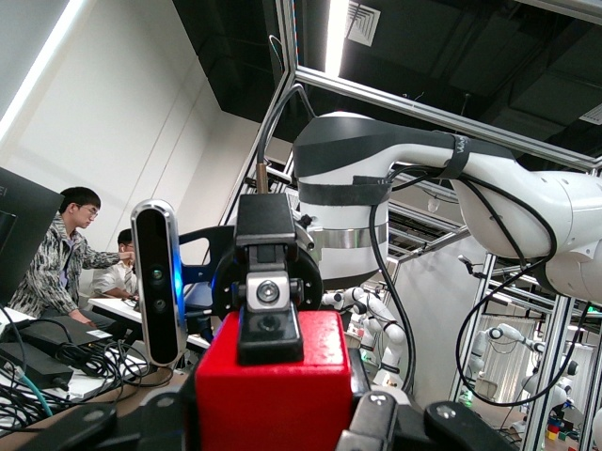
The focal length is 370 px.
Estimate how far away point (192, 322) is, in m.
0.212
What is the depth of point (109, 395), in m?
0.862
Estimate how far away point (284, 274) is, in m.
0.138
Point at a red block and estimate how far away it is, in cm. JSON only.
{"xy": [278, 406], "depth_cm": 11.2}
